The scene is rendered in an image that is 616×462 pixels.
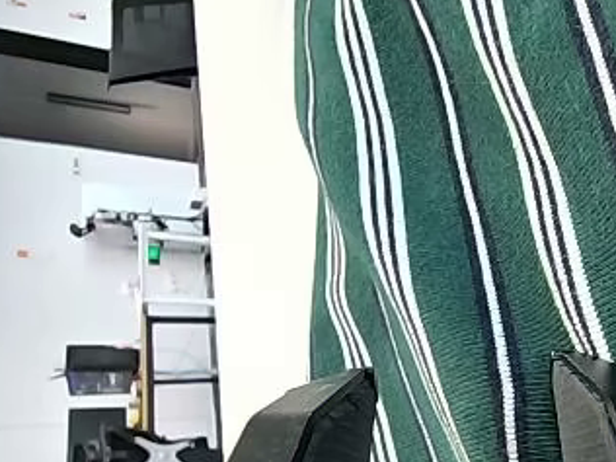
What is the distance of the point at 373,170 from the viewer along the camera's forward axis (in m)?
0.169

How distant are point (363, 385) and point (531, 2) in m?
0.080

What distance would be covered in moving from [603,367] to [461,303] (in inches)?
1.80

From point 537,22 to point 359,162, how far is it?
2.89 inches

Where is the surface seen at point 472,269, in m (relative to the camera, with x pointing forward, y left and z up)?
(0.123, -0.035, -0.008)

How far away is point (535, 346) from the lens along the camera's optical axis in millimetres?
104

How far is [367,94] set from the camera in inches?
6.98

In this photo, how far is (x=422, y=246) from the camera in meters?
0.140

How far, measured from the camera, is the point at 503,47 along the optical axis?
123 mm

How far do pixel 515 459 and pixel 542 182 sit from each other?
5.3 centimetres

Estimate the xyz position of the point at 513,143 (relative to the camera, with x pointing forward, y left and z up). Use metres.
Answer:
(0.117, -0.040, 0.018)

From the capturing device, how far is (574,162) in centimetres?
10.1

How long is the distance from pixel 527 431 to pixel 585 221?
4.0cm

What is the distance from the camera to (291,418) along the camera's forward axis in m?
0.072

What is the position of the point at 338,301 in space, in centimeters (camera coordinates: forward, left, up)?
(22.0, -1.1, -2.5)

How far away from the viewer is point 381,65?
0.170 meters

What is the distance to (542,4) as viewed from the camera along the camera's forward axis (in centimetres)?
11.3
